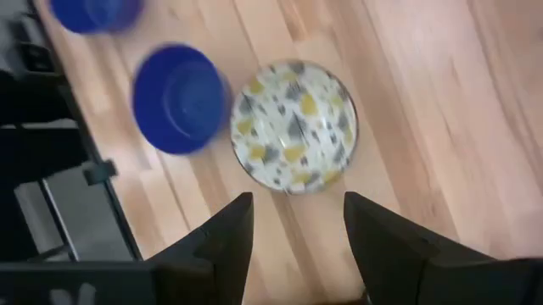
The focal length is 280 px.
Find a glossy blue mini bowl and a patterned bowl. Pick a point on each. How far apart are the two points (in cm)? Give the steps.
Glossy blue mini bowl: pixel (181, 96), depth ≈ 33.9 cm
Patterned bowl: pixel (293, 119), depth ≈ 27.3 cm
Difference across the image ≈ 13.7 cm
Depth difference = 33.9 - 27.3 = 6.6 cm
Distance = √(difference across the image² + depth difference²) = √(13.7² + 6.6²) = 15.2 cm
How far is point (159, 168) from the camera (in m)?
0.368
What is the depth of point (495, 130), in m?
0.248
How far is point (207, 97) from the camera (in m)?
0.328
